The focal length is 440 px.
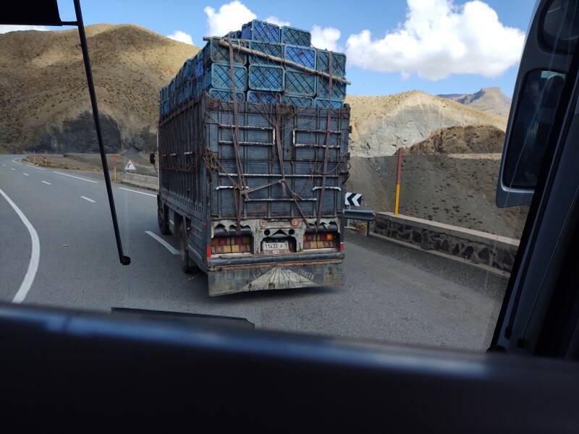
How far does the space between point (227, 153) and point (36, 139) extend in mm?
2754

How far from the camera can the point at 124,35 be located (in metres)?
2.31

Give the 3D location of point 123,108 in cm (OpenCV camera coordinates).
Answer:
(-118, -78, 310)

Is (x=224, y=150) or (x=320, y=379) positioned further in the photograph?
(x=224, y=150)

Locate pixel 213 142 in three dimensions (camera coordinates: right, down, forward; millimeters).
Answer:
(-985, -976, 5668)

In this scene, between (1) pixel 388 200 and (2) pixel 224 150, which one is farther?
(1) pixel 388 200

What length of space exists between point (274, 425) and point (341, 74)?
6.08 m

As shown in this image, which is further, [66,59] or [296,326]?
[296,326]

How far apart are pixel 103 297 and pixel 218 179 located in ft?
7.47

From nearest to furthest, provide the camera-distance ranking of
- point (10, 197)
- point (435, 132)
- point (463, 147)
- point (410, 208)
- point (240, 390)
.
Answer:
point (240, 390) < point (410, 208) < point (463, 147) < point (10, 197) < point (435, 132)

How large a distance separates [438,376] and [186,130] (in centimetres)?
661

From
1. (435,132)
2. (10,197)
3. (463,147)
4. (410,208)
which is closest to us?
(410,208)

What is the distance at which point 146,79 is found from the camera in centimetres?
349

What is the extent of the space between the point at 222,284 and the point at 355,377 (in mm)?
5265

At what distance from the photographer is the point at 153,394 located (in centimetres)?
68

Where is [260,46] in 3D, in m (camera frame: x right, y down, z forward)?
(-0.39, -2.24, 5.71)

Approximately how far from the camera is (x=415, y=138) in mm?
18906

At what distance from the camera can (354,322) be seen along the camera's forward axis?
534cm

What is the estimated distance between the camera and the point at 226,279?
584 cm

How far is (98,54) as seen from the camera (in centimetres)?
224

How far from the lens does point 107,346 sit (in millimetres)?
741

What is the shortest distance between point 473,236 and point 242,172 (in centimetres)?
364

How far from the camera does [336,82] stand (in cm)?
622
